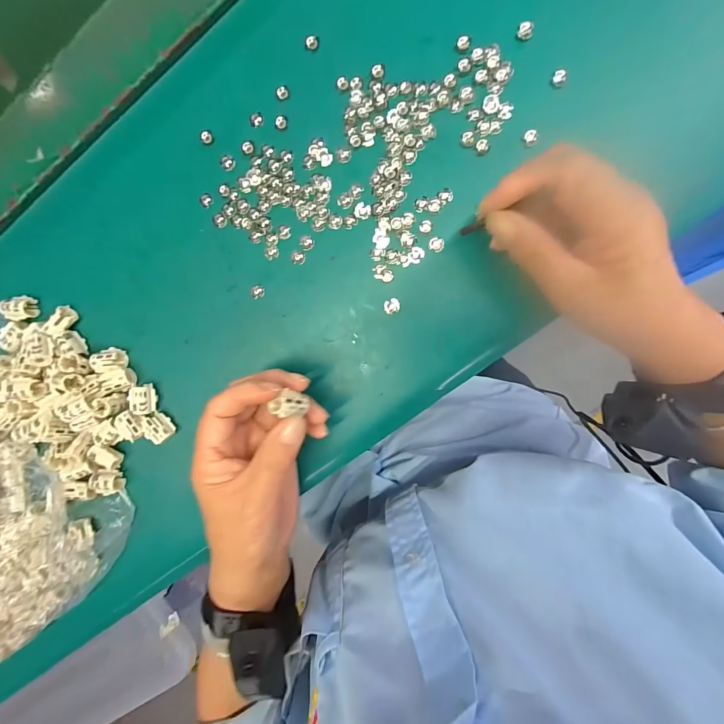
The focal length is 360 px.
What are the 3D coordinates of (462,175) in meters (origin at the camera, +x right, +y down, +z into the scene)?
(0.068, -0.126, 0.242)

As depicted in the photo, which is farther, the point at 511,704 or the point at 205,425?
the point at 205,425

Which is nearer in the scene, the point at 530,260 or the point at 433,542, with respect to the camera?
the point at 530,260

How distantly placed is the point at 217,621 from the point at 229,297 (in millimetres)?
231

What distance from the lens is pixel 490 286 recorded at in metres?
0.25

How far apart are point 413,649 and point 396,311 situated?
0.20 m

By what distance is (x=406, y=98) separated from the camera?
0.24 metres

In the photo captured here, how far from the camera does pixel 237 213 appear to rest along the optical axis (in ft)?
0.85

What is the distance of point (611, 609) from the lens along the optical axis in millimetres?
168

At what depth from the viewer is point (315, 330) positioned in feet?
0.87

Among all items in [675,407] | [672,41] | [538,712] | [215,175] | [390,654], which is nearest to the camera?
[538,712]

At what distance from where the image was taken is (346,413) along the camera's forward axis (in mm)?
269

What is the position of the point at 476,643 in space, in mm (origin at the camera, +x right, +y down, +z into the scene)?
(58, 142, 181)

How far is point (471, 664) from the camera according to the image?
17.5 centimetres

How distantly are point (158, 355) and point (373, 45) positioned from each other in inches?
10.55

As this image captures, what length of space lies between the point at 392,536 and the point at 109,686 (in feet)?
3.46

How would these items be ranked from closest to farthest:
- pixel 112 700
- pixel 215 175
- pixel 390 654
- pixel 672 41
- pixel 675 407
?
pixel 390 654 → pixel 675 407 → pixel 215 175 → pixel 672 41 → pixel 112 700

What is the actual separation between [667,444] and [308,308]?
0.25 m

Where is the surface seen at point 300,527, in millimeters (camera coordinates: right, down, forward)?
(-103, 274, 593)

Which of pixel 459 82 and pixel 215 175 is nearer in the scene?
pixel 459 82

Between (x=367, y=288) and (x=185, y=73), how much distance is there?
0.20m

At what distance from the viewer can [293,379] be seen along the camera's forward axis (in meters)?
0.22

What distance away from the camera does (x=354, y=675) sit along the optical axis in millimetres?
199
